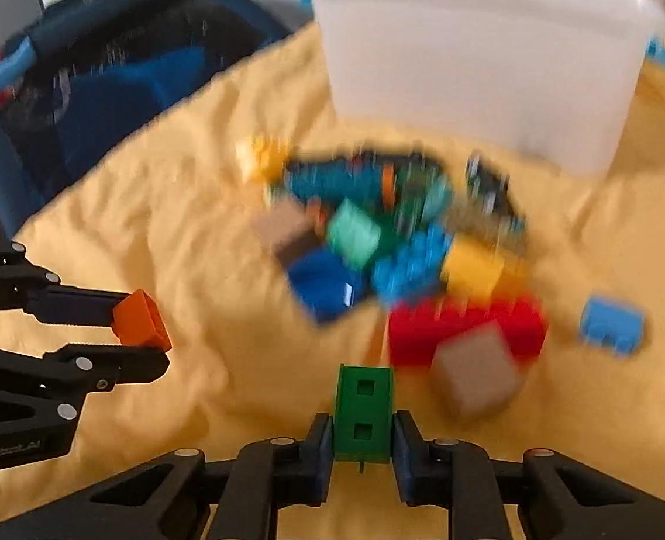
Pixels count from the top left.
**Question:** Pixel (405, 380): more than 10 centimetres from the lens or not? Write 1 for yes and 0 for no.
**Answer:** 1

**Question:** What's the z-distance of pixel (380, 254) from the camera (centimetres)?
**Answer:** ~21.8 centimetres

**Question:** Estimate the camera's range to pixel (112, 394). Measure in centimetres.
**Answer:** ~19.7 centimetres

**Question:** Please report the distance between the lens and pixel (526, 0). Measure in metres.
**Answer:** ~0.200 metres

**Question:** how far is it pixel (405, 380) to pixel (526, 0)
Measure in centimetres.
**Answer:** ~22.3 centimetres

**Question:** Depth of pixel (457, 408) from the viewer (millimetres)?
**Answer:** ~158 millimetres

